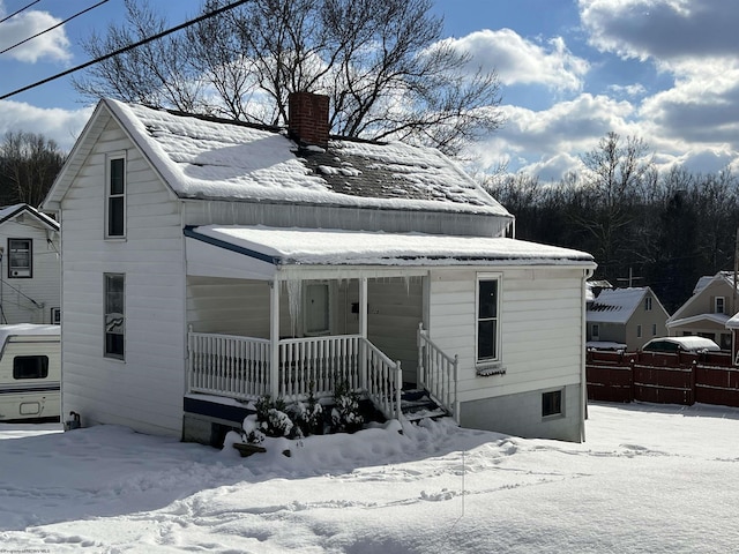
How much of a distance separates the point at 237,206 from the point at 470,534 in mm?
8315

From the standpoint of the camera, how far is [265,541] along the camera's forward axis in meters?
7.14

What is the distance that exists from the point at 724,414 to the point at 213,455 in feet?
59.2

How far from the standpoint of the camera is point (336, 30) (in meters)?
29.6

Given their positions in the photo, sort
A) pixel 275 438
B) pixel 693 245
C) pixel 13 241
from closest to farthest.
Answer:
pixel 275 438, pixel 13 241, pixel 693 245

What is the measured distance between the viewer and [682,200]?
219ft

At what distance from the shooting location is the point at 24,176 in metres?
65.8

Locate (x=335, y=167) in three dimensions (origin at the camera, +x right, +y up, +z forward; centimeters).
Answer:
(-70, 225, 1620)

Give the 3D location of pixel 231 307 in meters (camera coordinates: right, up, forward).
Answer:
(-2.35, -0.52, 13.38)

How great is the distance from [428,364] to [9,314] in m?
22.4

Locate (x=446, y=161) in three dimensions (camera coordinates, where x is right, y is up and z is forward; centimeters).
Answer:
(192, 290, 1967)

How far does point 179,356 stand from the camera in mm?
12758

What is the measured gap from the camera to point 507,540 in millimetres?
6227

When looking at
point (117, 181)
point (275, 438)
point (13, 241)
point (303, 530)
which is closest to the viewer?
point (303, 530)

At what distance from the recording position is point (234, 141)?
611 inches

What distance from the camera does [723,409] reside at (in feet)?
80.8

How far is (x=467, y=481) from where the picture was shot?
927 centimetres

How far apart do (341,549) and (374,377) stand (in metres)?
5.72

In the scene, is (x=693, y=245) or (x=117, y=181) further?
(x=693, y=245)

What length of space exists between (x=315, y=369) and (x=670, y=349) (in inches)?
1166

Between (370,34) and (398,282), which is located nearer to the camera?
(398,282)

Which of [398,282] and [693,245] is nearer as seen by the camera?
[398,282]

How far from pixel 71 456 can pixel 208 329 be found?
2908 millimetres
